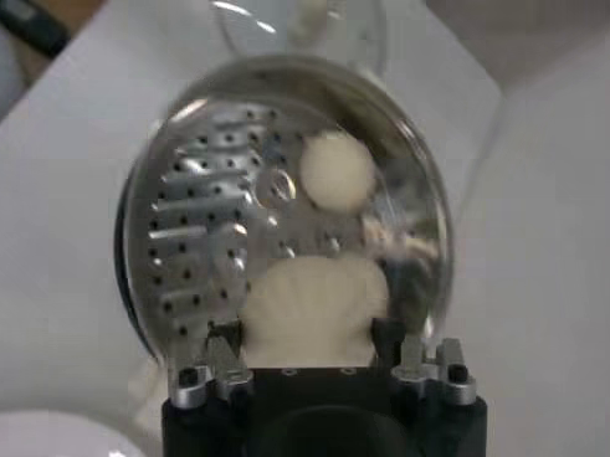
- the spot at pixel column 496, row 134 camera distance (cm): 77
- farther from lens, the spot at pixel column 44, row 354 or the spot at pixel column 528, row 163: spot at pixel column 528, row 163
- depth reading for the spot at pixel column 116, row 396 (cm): 44
